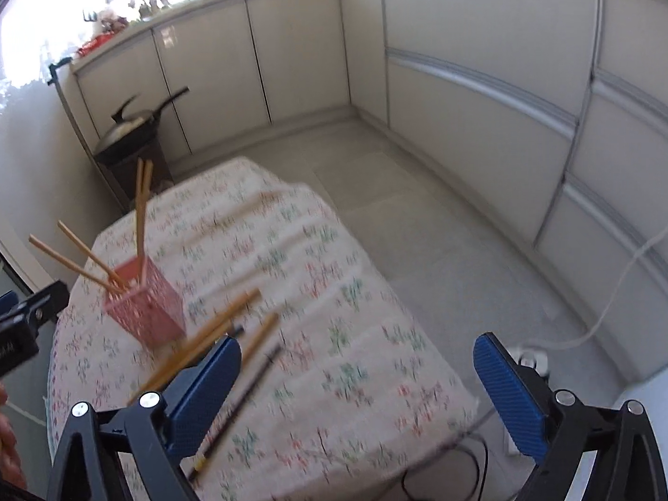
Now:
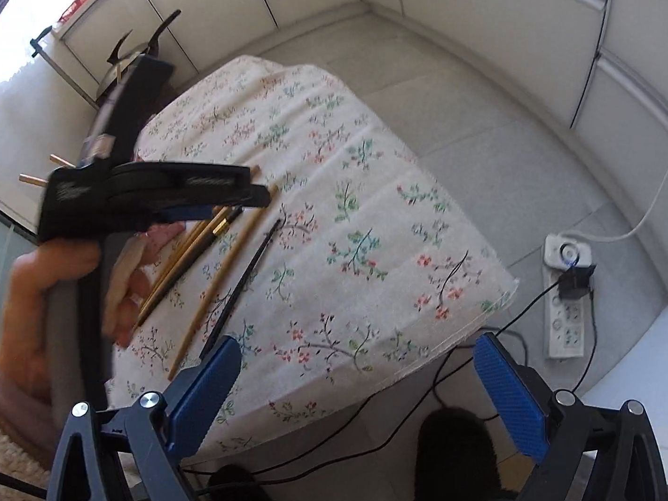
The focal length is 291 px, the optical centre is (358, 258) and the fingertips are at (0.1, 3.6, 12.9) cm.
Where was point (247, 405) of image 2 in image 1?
[250, 497]
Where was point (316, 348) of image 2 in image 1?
[313, 456]
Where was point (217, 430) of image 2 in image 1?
out of view
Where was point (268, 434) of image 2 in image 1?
out of view
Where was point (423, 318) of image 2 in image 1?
[402, 435]
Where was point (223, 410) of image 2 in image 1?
out of view
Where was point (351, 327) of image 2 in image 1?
[343, 441]
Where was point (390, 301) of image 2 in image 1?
[376, 422]
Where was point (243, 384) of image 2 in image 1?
[246, 479]
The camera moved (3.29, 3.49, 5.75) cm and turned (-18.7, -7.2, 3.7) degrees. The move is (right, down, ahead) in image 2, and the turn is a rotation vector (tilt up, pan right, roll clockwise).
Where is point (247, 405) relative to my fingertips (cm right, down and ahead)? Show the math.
Match in image 1: (250, 497)
Lens distortion: too large to triangulate
Depth ≈ 21.3 cm
Right of the camera ≈ -9.5 cm
Down from the camera ≈ 12.7 cm
From the fingertips = (right, down, depth) - fingertips = (-9.5, 12.7, 21.3) - (0.1, 3.6, 12.9) = (-9.6, 9.1, 8.4) cm
Between the fingers? no
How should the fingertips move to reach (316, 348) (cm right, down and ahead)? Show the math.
Match in image 1: (313, 456)
Lens distortion: too large to triangulate
Depth ≈ 22.2 cm
Right of the camera ≈ -3.3 cm
Down from the camera ≈ 7.2 cm
From the fingertips = (right, down, depth) - fingertips = (-3.3, 7.2, 22.2) - (0.1, 3.6, 12.9) = (-3.4, 3.6, 9.3) cm
Between the fingers? no
